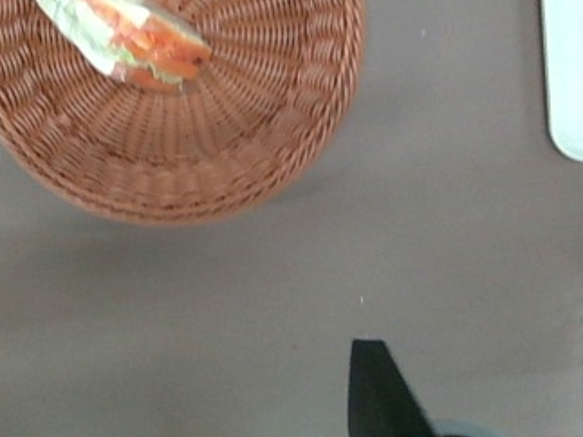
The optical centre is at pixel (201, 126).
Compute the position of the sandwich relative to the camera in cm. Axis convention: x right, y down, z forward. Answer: (-5.8, -7.7, 47.9)
